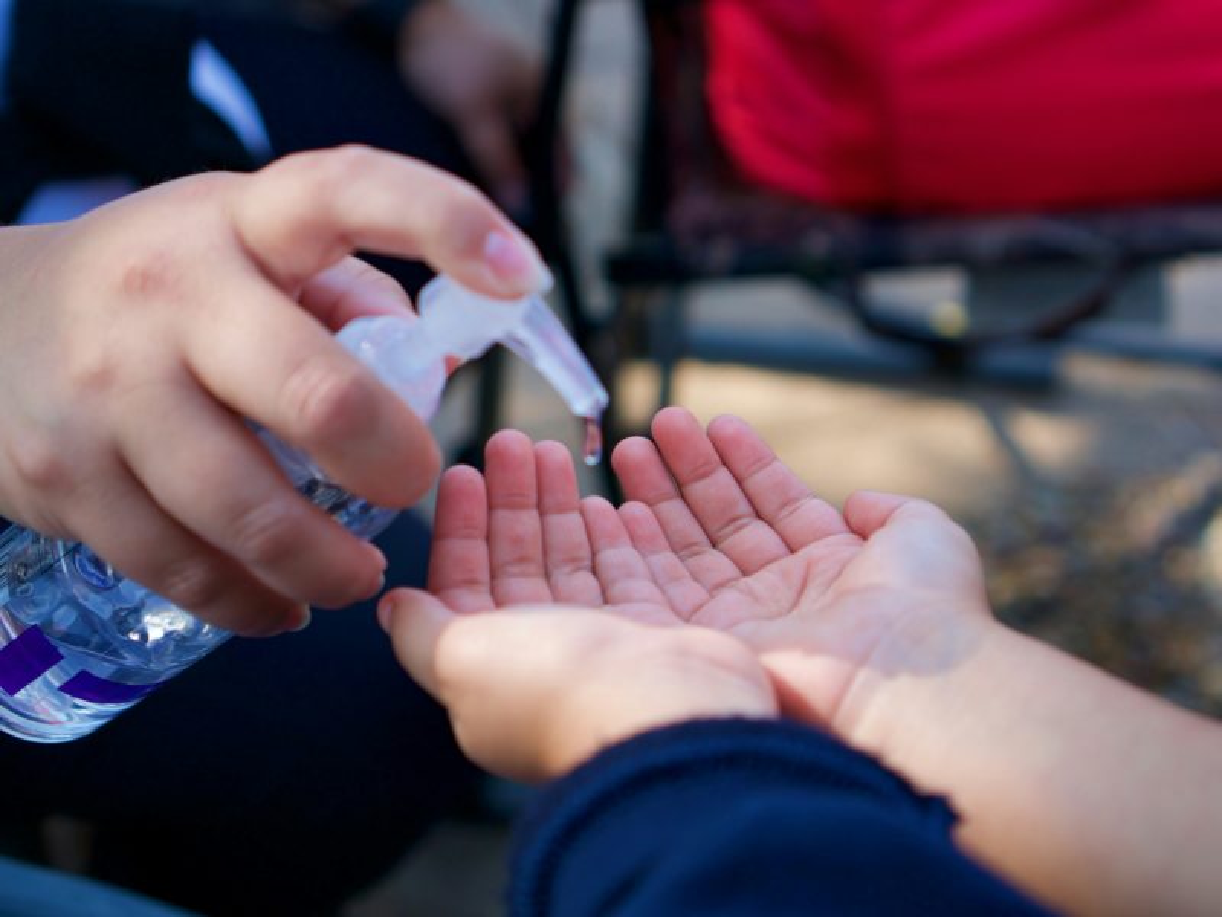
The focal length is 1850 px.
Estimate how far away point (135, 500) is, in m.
0.33
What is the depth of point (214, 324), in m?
0.32
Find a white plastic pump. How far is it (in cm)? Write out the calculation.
Pixel: (471, 340)
Endpoints: (339, 333), (584, 358)
Size in the image = √((584 − 339)² + (358 − 333)²) = 246 px
Real size ≈ 4.4 cm
Depth = focal length × real size ÷ size in the image = 1850 × 4.4 ÷ 246 = 33.1 cm
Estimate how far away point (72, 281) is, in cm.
34.0
